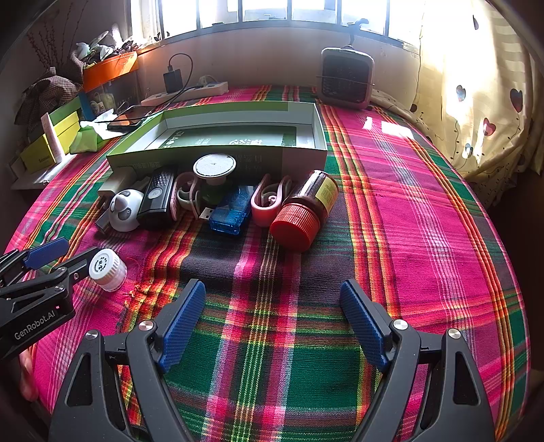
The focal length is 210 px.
Were the two exactly the same model, which would appear bigger in this gripper's view, the small dark fan heater at (344, 83) or the brown pill bottle at (305, 210)?
The brown pill bottle

If the white round lid at (212, 168) tows the small dark fan heater at (344, 83) behind it, which way is the pair heading in the image, right or left?
Left

If a cloth were dragged sideways across the view toward the left, which would be the final one it met, the white round lid at (212, 168) or the small dark fan heater at (344, 83)?
The white round lid

If you slide a sheet of paper down over the printed photo from its top edge, which of the white round lid at (212, 168) or the small dark fan heater at (344, 83) gets hidden first?
The small dark fan heater

Suppose the small dark fan heater at (344, 83) and the brown pill bottle at (305, 210) traded spots. Would the small dark fan heater at (344, 83) then be nearer the camera than the brown pill bottle at (305, 210)?
Yes

Using the usual image convention with the origin at the top-left corner, which has a greater row index: the small dark fan heater at (344, 83) or the brown pill bottle at (305, 210)?
The brown pill bottle

